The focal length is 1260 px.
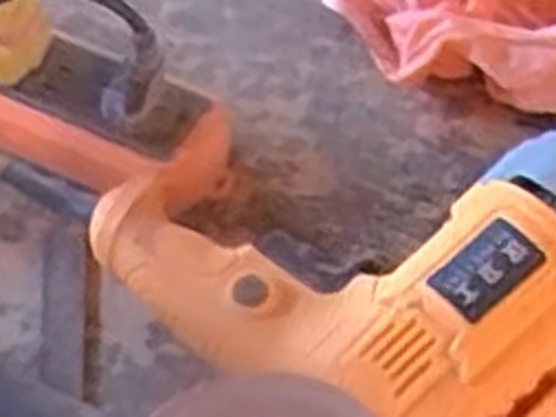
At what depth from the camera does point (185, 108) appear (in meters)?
0.58

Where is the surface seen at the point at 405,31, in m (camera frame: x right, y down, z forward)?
(0.063, -0.087, 0.616)

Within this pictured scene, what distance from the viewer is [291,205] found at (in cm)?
58.9

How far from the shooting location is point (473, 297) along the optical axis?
47.7 cm

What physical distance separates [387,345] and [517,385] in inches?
1.96

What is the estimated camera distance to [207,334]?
0.51m

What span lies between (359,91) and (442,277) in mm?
173

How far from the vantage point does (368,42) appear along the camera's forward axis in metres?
0.65

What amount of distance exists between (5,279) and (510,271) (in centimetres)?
22.6

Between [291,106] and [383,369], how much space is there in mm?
194

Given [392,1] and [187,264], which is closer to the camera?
[187,264]

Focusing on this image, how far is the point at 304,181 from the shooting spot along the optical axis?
23.63 inches

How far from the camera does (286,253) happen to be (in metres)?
0.52

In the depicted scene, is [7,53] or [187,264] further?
[7,53]

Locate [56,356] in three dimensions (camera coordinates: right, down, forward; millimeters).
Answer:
(-96, 64, 542)

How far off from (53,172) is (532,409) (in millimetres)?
243

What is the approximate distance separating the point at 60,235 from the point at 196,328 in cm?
9.9

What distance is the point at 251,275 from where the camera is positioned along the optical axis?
51.3 cm

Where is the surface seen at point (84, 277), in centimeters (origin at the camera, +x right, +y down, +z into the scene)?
(-8.6, 3.1, 55.8)

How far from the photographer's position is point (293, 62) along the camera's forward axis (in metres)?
0.64

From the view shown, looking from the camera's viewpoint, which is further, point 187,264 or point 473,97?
point 473,97
